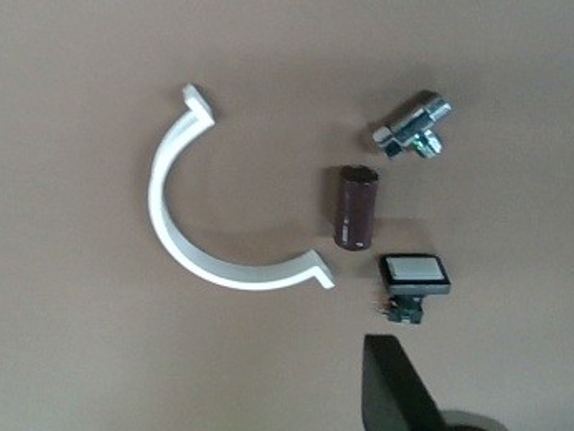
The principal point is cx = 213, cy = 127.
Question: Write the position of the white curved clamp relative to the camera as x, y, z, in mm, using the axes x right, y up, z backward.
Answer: (18, -121, -520)

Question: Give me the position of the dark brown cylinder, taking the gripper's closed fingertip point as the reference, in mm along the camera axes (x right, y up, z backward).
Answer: (119, 19, -316)

